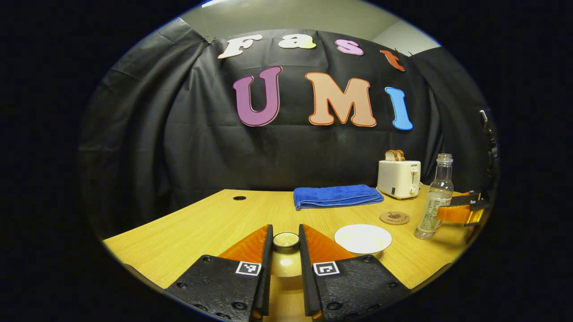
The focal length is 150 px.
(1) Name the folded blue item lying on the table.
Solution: A towel
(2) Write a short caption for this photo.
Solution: Robot gripper facing a tabletop beneath colourful letters
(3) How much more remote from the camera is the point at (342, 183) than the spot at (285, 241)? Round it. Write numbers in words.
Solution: fifty-one centimetres
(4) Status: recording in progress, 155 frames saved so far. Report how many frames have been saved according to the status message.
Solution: The status message says 155 frames have been saved.
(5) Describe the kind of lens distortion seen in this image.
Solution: Circular fisheye distortion with black corners
